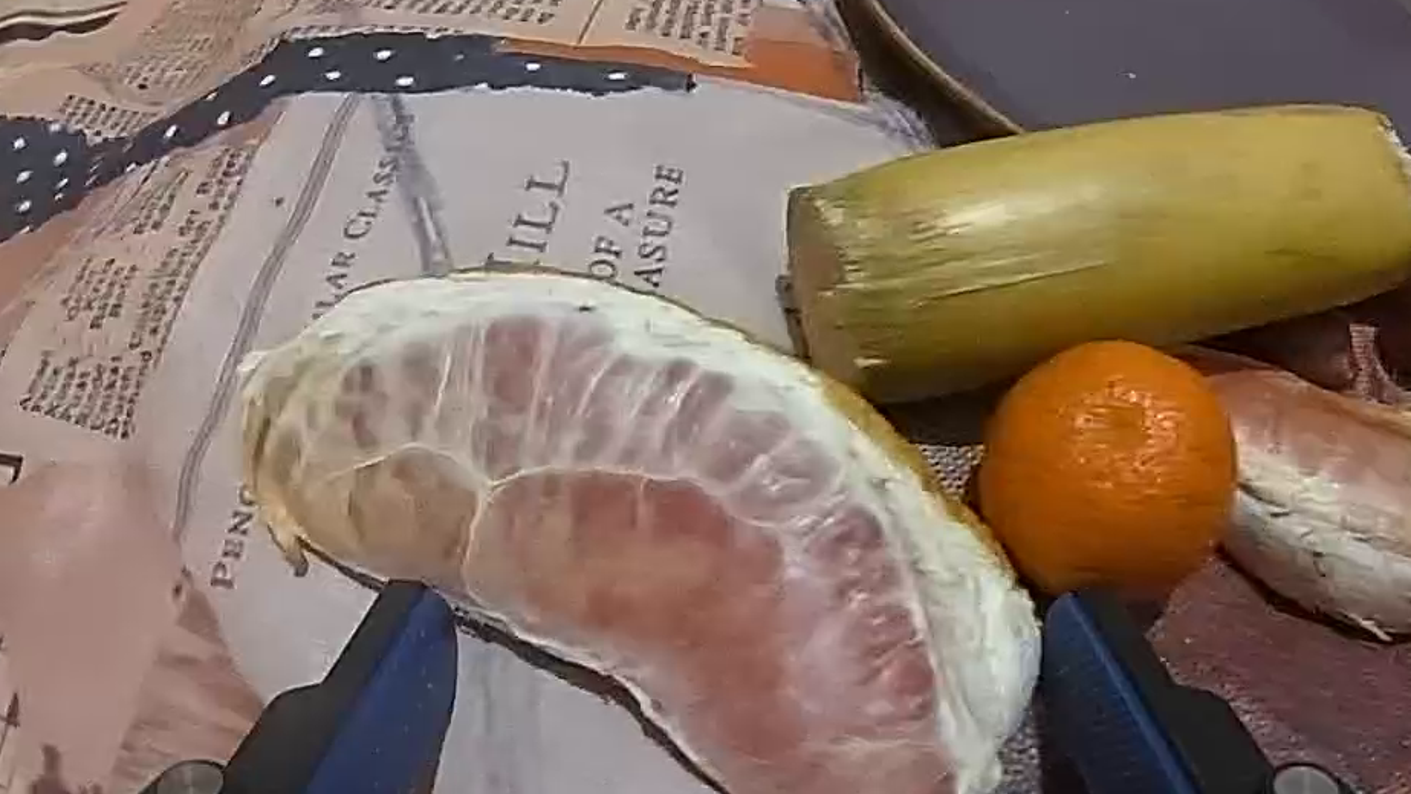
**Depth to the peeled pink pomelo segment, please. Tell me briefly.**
About 0.111 m from the camera.

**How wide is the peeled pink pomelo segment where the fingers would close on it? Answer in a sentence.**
That'd be about 0.046 m.

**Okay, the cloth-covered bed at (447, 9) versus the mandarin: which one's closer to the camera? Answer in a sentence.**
Pretty sure it's the mandarin.

